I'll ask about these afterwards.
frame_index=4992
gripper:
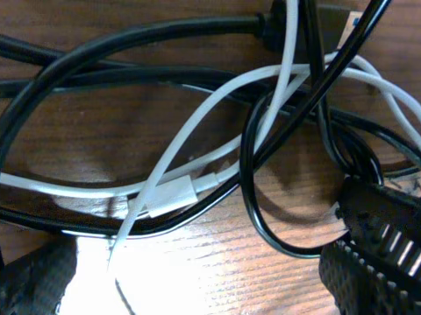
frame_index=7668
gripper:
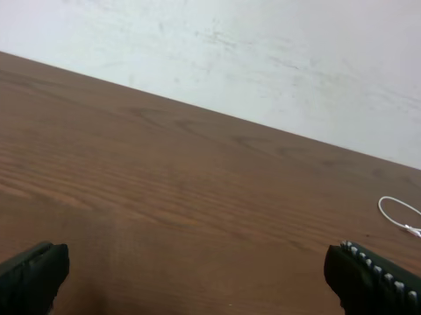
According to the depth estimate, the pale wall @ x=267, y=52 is 56.0 cm from the camera.
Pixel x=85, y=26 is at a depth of 50.8 cm.
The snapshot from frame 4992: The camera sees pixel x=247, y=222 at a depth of 11.5 cm.
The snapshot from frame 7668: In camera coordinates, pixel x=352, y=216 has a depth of 46.1 cm.
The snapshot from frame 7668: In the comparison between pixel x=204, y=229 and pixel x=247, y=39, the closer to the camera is pixel x=204, y=229.
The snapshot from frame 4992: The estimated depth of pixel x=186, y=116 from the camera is 9.5 cm.
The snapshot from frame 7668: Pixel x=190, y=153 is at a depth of 45.4 cm.
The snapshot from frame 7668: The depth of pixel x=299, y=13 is 52.7 cm.
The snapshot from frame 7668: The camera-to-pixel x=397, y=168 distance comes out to 70.7 cm.
